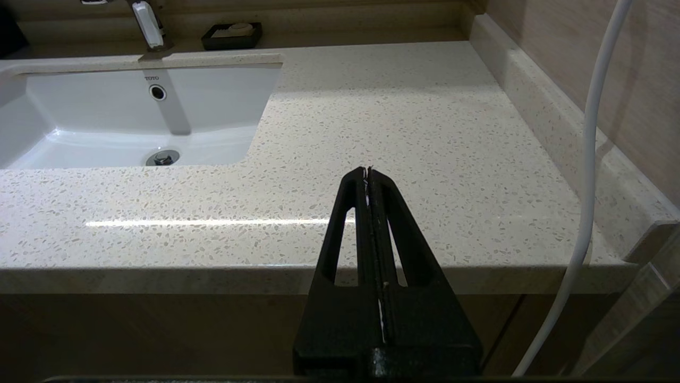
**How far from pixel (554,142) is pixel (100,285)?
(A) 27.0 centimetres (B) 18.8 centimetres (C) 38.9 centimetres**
C

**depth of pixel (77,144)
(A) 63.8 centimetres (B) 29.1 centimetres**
A

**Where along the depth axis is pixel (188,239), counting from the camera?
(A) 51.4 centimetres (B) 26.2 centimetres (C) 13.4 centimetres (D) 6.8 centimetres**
B

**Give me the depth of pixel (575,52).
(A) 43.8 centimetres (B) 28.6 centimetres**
B

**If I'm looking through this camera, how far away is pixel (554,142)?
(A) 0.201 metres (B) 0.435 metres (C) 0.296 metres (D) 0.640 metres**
C

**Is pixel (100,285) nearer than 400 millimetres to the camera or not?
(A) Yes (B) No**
A

